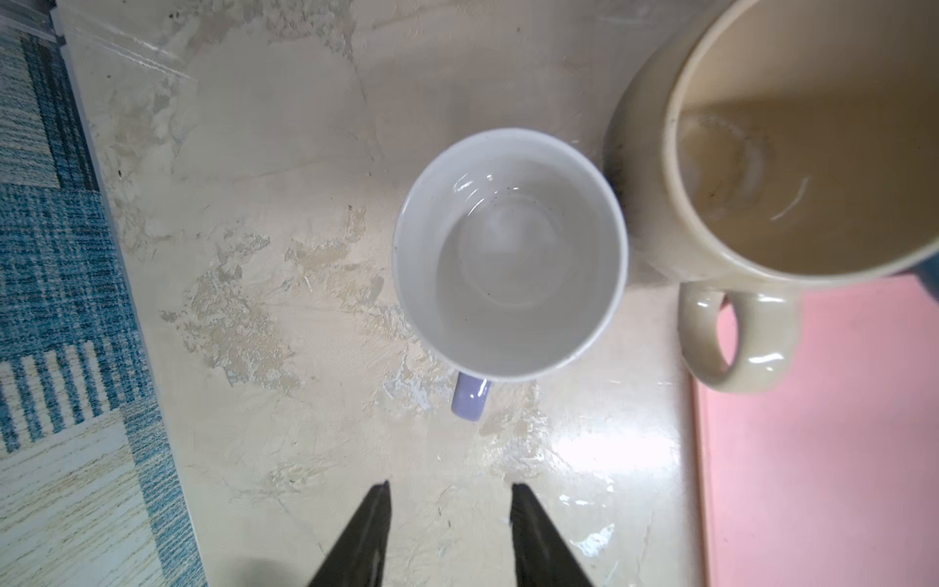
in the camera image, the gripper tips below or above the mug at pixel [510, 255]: below
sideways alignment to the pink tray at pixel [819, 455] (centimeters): 20 right
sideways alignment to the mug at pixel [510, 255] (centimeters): 4 right
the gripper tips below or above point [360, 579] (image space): above
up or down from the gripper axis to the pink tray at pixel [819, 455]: down
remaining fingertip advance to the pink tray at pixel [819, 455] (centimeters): 5
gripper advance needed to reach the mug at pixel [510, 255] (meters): 0.13
